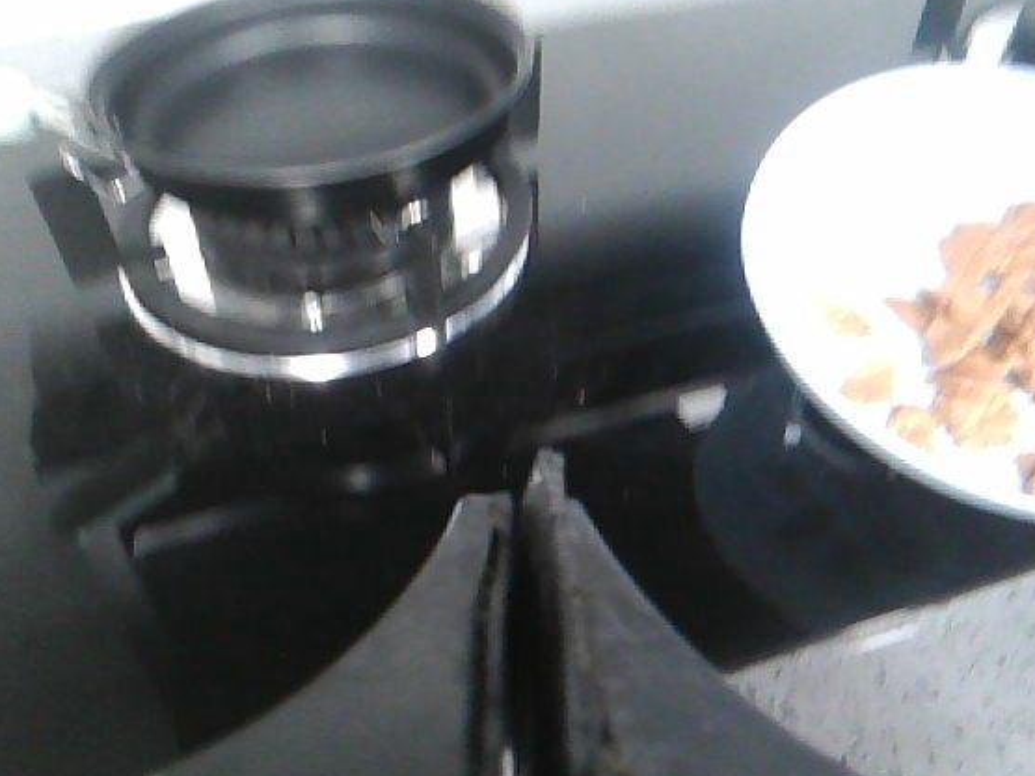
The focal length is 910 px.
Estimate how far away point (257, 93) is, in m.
0.39
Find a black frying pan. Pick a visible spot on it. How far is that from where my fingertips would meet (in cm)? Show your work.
Where the fingertips would meet: pixel (526, 619), depth ~ 11.6 cm
Black frying pan: pixel (298, 103), depth ~ 37.9 cm
Ahead = object depth - fingertip depth = 37.9 - 11.6 = 26.3 cm
Right of the fingertips ~ -9.4 cm
Down from the fingertips ~ -13.8 cm
Total distance = sqrt(ahead**2 + right**2 + down**2) = sqrt(26.3**2 + (-9.4)**2 + (-13.8)**2) = 31.2 cm
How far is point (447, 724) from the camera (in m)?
0.06
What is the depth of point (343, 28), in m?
0.41
